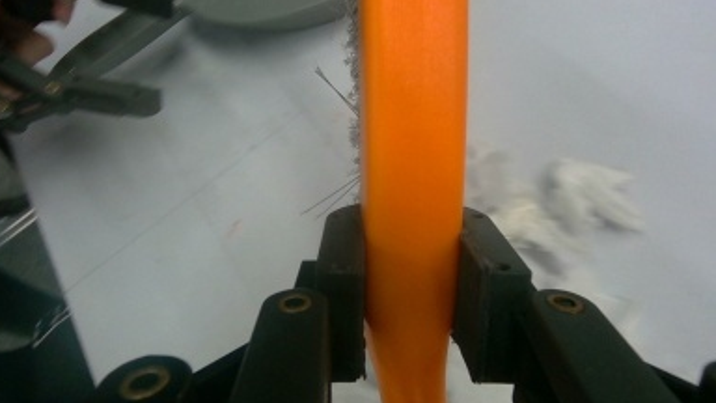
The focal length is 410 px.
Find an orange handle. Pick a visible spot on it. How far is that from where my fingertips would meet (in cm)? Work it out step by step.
Where the fingertips would meet: at (400, 239), depth ≈ 11.2 cm
Orange handle: at (414, 23), depth ≈ 7.8 cm
Forward = object depth - fingertip depth = 7.8 - 11.2 = -3.4 cm
Right of the fingertips ≈ 0.0 cm
Down from the fingertips ≈ -4.4 cm
Total distance = √(forward² + right² + down²) = √((-3.4)² + 0.0² + (-4.4)²) = 5.6 cm
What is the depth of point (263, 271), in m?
0.24
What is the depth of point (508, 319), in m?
0.08
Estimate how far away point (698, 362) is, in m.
0.18
